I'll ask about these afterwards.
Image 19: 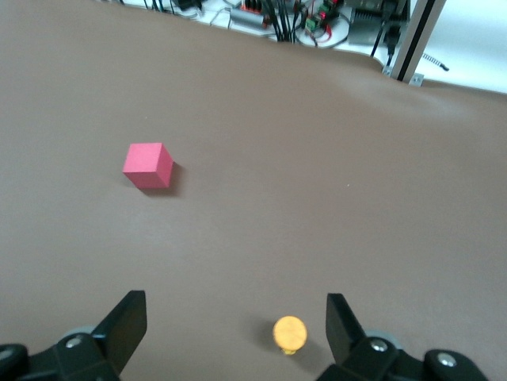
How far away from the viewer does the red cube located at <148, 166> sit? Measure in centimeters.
51.1 centimetres
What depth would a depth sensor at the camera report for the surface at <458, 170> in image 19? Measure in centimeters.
51.0 centimetres
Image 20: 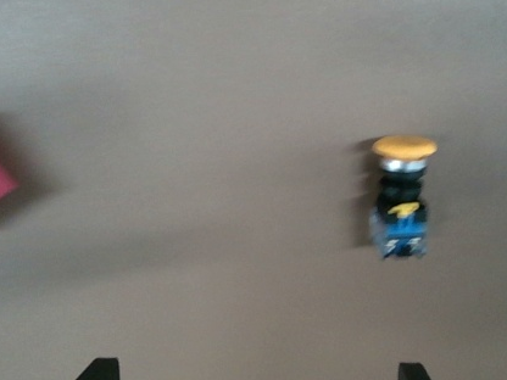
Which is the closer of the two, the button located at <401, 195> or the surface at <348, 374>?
The button located at <401, 195>
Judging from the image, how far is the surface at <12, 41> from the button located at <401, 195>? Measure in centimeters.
25.8 centimetres
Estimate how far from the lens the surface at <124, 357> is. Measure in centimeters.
37.5 centimetres
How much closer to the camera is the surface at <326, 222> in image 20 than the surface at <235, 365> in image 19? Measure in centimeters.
7.9 centimetres
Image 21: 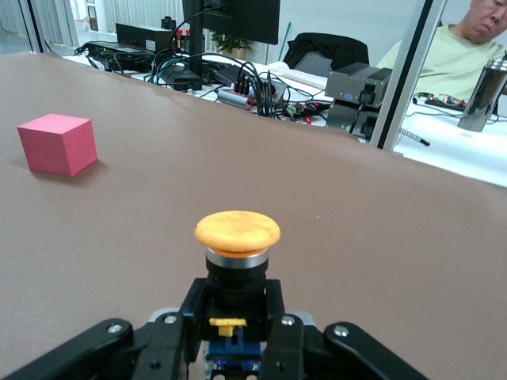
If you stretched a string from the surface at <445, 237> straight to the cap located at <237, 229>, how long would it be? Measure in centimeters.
33.4 centimetres
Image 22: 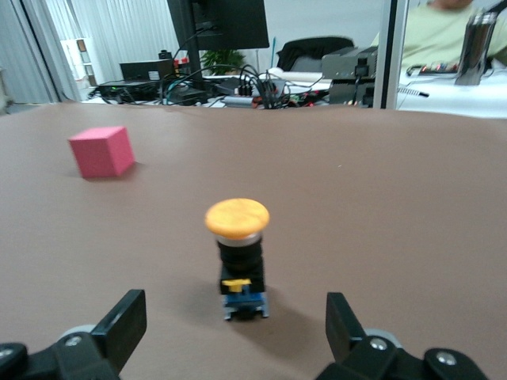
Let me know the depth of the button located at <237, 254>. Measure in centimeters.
17.9 centimetres
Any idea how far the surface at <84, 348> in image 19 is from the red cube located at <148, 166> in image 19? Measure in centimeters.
43.9 centimetres
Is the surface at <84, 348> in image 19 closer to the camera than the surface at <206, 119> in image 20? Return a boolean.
True
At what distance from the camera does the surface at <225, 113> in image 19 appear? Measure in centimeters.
62.2 centimetres
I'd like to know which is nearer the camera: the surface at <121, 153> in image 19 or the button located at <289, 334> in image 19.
The button located at <289, 334> in image 19
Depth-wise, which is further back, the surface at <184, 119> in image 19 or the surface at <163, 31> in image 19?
The surface at <163, 31> in image 19
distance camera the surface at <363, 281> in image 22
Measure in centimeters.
22.4 centimetres
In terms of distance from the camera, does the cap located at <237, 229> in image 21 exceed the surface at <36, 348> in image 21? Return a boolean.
False
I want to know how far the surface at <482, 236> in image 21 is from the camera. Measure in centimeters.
37.4 centimetres
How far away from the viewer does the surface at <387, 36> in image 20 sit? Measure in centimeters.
29.6 centimetres
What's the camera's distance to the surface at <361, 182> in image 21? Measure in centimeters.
46.3 centimetres
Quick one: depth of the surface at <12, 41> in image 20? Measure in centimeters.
30.0 centimetres
